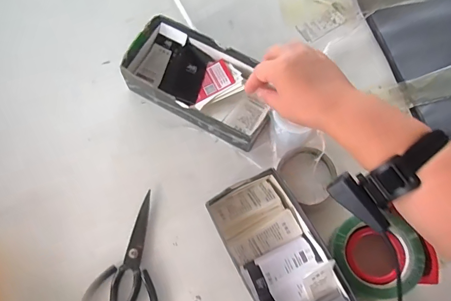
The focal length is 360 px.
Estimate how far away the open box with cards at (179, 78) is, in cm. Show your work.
Opposite edges: (131, 43), (269, 116)
True size: about 23.0 cm
Apparent size = sqrt((269 - 131)^2 + (116 - 43)^2) = 156 px
Depth = focal length * true size / apparent size = 360 * 23.0 / 156 = 53.1 cm
